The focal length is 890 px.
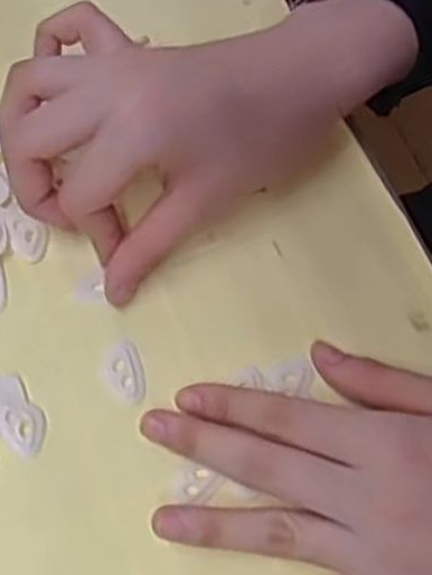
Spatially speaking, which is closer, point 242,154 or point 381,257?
point 242,154

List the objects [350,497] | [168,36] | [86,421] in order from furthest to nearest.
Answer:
[168,36], [86,421], [350,497]

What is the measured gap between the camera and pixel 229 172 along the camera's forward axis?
0.342 m

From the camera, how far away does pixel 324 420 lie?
0.331 m

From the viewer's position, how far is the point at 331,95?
1.153 feet

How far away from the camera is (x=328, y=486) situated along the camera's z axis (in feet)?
1.045

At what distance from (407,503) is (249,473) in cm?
5.6

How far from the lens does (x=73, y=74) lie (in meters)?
0.338

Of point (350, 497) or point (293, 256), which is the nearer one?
point (350, 497)

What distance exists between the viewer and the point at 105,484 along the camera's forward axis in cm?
34.2

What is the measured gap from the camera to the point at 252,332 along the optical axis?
0.367 m

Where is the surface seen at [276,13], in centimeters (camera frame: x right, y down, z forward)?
(2.9, -13.1, 41.6)

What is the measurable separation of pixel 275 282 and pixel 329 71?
0.090 meters

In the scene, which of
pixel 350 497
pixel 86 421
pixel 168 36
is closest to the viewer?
pixel 350 497

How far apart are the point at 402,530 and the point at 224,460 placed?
6.6 cm

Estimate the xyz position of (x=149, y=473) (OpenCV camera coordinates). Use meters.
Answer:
(-0.025, 0.069, 0.344)

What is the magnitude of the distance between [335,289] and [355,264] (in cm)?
1.4

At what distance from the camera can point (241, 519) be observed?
0.325 metres

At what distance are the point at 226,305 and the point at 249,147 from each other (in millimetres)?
69

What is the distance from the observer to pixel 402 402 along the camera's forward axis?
1.107 ft

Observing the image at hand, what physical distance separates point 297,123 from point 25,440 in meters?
0.161

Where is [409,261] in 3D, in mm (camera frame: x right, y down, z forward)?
(81, -11, 375)
